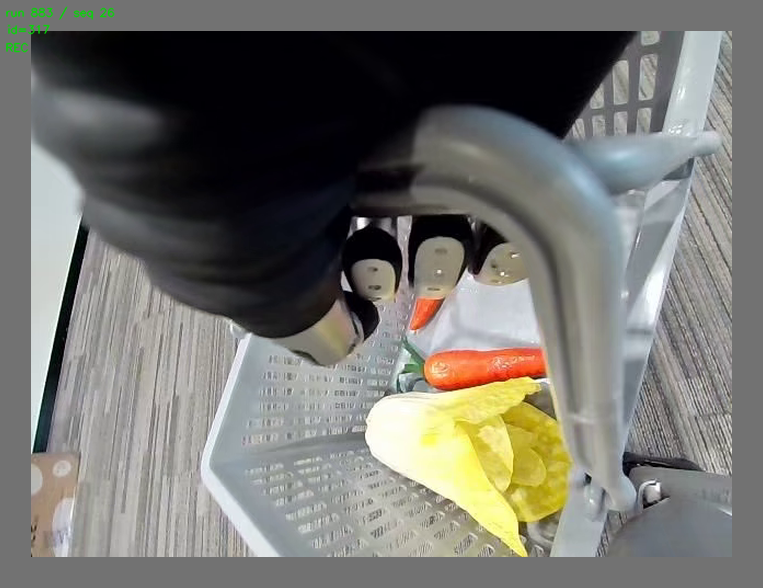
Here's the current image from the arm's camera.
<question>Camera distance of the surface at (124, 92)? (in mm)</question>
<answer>Roughly 37 mm.</answer>
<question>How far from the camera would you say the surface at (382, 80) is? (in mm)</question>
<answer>It's about 48 mm away.</answer>
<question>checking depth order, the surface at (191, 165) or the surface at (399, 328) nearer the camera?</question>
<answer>The surface at (191, 165) is nearer the lens.</answer>
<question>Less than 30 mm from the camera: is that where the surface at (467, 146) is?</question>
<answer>No.</answer>
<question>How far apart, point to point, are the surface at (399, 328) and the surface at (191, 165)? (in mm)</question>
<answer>Around 334 mm, point to point.</answer>
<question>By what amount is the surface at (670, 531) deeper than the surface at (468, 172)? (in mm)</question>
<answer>Approximately 107 mm.</answer>
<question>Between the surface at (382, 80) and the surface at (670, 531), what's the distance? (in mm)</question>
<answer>I get 232 mm.</answer>
